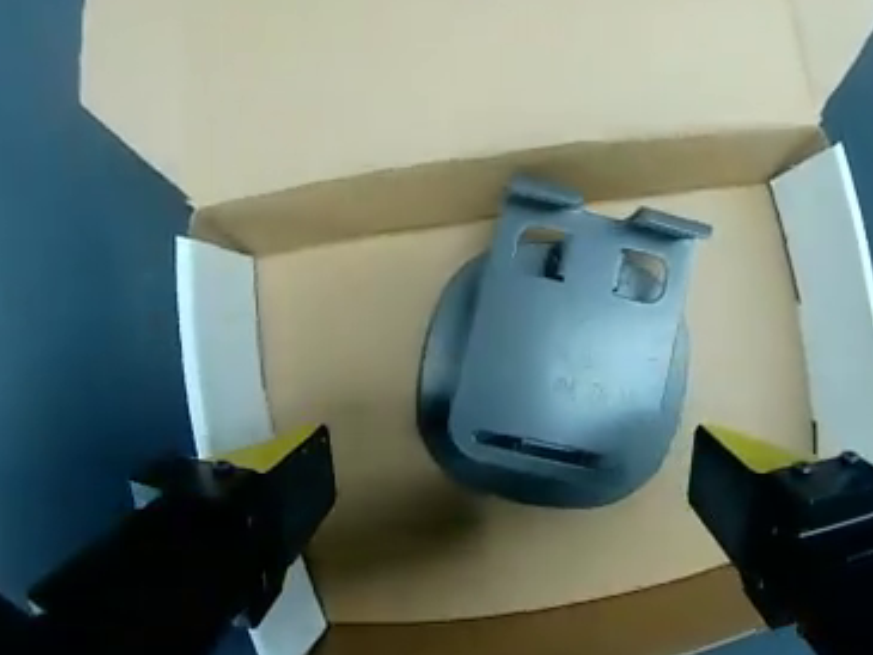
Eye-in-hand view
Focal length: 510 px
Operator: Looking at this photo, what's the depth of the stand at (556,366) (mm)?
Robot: 142 mm.
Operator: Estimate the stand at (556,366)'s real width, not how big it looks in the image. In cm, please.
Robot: I'd say 8.5 cm.
